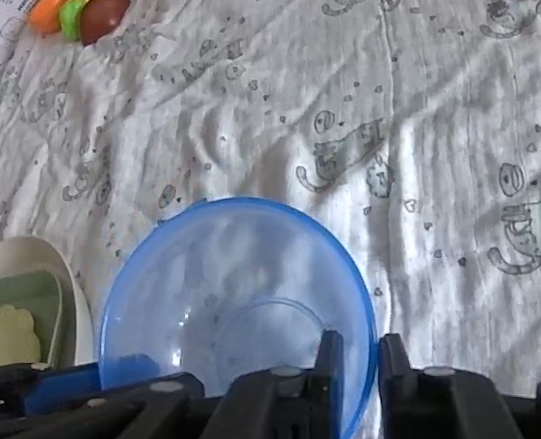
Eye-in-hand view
Of the two, the surface at (x=365, y=320) and the surface at (x=177, y=232), the one nearest the camera is the surface at (x=365, y=320).
Relative to the camera, the surface at (x=285, y=311) sits at a depth of 17.1cm.
From the viewpoint of this photo, the surface at (x=46, y=404) is 17.9cm away.
Ranking the surface at (x=219, y=322) and the surface at (x=264, y=100) by depth, the farther comes out as the surface at (x=264, y=100).
